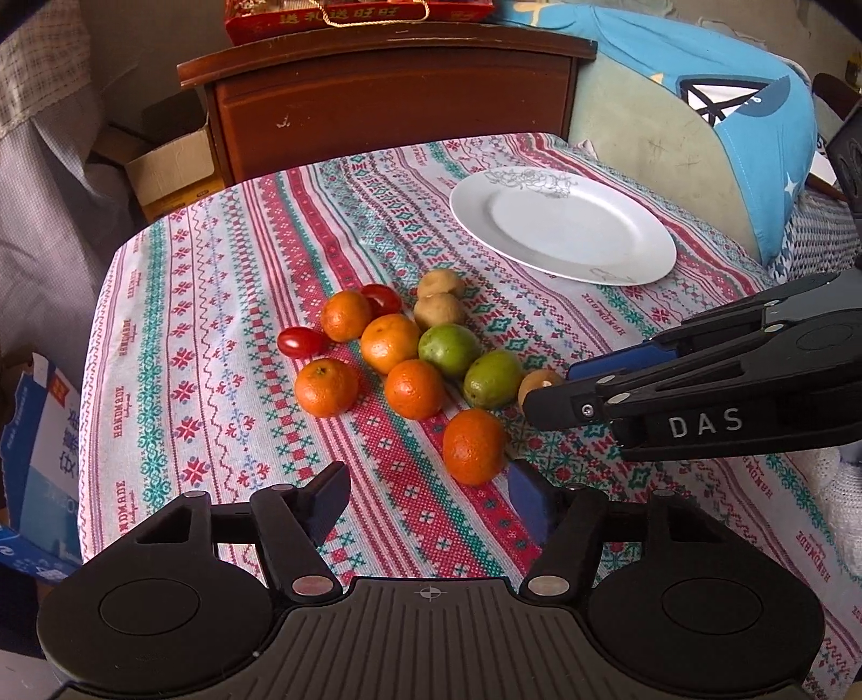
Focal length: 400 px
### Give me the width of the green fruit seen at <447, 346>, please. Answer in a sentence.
I'd say 29 millimeters.

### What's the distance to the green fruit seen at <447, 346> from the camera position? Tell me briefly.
Around 202 millimeters.

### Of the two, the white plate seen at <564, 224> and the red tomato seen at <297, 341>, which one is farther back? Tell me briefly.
The white plate, I'd say.

